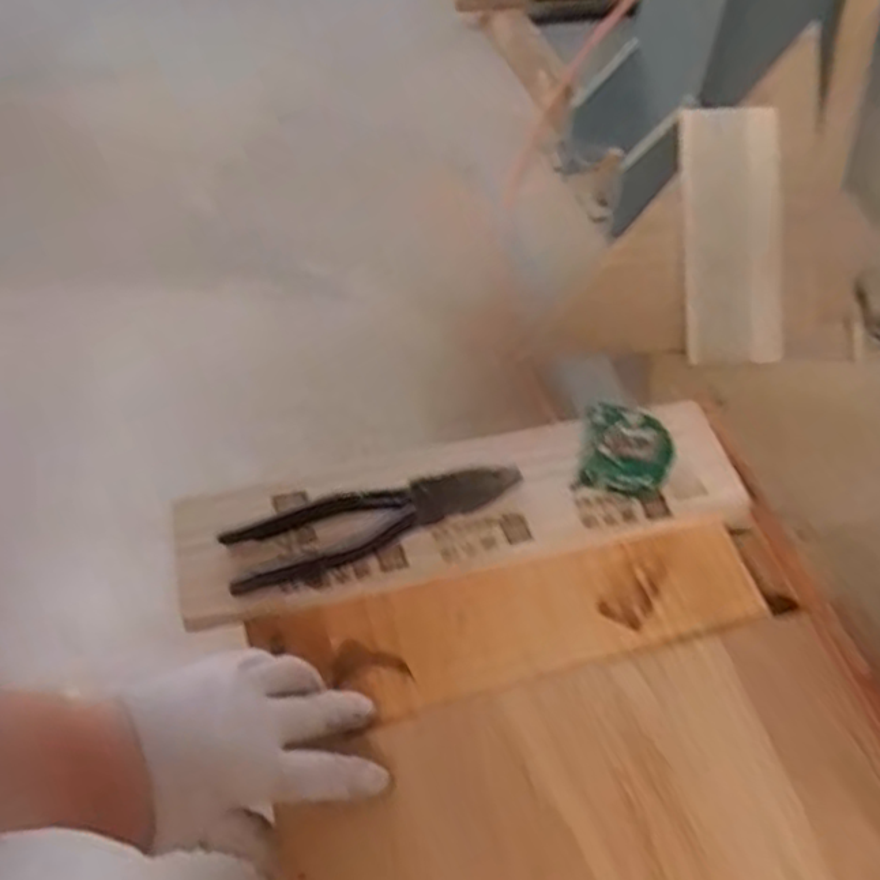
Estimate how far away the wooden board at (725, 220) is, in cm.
130.9
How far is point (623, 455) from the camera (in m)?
0.55
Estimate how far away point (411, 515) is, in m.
0.55
